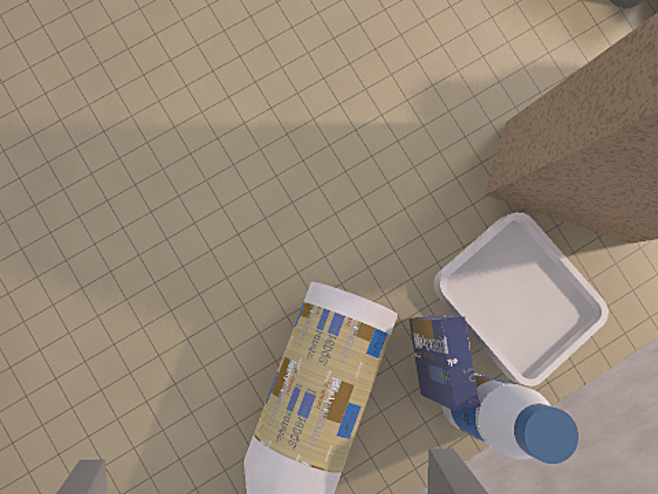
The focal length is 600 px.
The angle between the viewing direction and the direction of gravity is 10 deg.
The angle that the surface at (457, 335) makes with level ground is 0 deg.
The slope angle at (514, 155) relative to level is 90 deg.
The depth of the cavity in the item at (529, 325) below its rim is 0.4 in.
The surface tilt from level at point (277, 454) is 30 deg.
